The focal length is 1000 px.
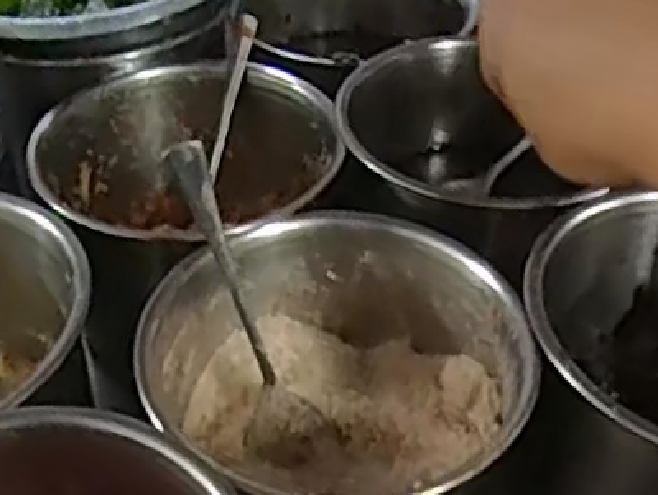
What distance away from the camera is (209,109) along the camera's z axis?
434 mm

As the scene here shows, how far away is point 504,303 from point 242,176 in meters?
0.17

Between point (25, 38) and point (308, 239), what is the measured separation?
0.471 feet

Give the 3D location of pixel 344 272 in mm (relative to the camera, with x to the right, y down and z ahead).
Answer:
(6, 9, 363)

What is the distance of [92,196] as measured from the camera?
0.43 m

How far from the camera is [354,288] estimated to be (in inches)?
14.45

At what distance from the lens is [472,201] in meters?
0.38

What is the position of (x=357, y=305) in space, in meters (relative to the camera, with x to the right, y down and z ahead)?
(0.011, 0.021, 0.371)

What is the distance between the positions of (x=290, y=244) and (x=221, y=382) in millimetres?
55

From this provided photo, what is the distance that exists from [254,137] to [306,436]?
6.34 inches

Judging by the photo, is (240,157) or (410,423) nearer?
(410,423)

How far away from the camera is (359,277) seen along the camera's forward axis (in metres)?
0.36

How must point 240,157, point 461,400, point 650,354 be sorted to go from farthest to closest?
1. point 240,157
2. point 650,354
3. point 461,400

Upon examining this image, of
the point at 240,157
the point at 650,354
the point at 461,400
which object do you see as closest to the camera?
the point at 461,400

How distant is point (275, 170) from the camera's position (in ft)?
1.50

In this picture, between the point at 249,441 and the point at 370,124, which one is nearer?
the point at 249,441

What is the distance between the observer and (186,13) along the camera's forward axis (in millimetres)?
427

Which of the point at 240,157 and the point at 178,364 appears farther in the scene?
the point at 240,157

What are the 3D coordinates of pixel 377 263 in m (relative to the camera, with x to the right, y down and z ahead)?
(0.017, 0.006, 0.359)

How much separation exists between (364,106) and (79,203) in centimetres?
12.8

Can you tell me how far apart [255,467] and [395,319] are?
0.08 meters

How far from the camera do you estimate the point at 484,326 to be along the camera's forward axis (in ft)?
1.10

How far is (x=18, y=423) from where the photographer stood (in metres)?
0.27
